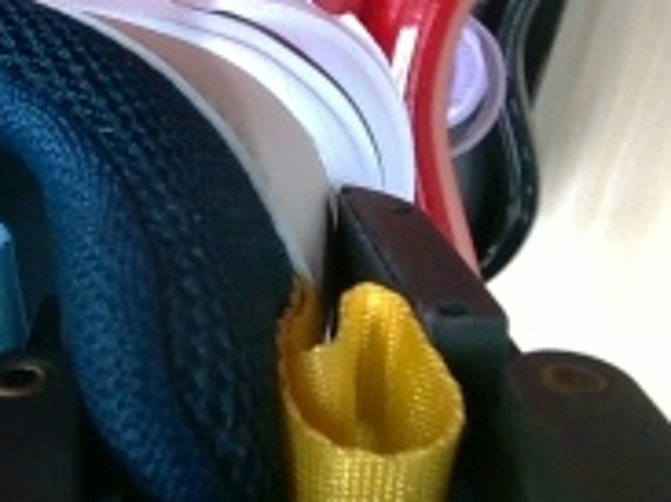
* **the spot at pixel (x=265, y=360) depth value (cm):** 7.6
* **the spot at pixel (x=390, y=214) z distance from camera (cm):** 10.4
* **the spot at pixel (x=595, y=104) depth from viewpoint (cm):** 45.4
